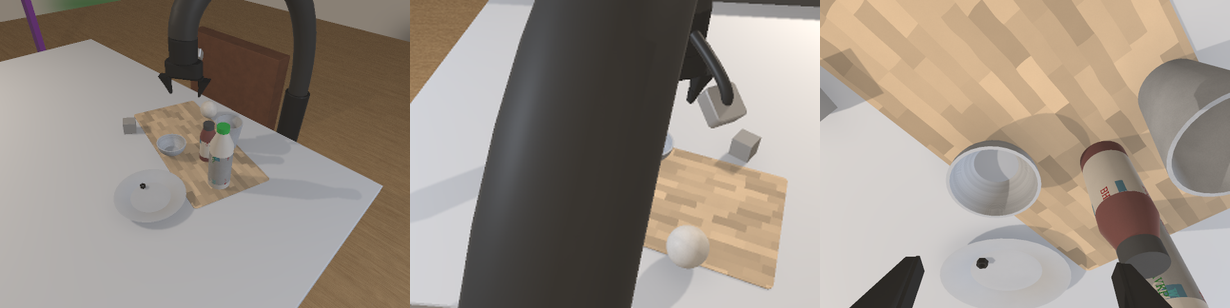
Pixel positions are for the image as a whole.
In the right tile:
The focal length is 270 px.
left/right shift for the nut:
5.2cm left
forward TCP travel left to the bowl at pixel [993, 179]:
14.5cm
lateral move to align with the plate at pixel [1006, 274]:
2.5cm left
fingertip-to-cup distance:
12.7cm
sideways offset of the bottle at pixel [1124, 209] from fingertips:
6.9cm right
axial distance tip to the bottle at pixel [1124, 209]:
7.1cm
